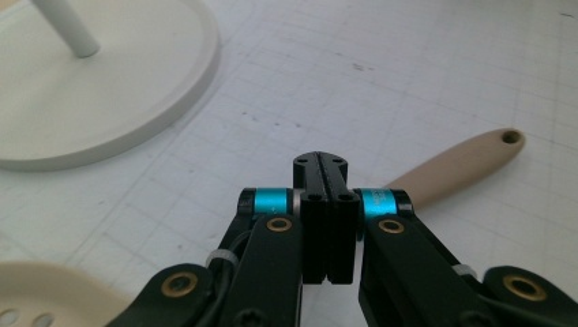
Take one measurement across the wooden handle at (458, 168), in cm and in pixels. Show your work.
Physical size ≈ 2.3 cm
Edges: (448, 149), (467, 185)
Size in the image = sqrt((467 - 448)^2 + (185 - 149)^2) = 41 px
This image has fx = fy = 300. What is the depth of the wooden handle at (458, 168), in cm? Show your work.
Distance = focal length * physical size / size in the image = 300 * 2.3 / 41 = 16.8 cm
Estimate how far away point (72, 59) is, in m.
0.227
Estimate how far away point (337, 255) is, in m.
0.076
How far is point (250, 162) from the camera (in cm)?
18.5
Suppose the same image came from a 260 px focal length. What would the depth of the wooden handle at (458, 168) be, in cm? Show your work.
Distance = focal length * physical size / size in the image = 260 * 2.3 / 41 = 14.6 cm
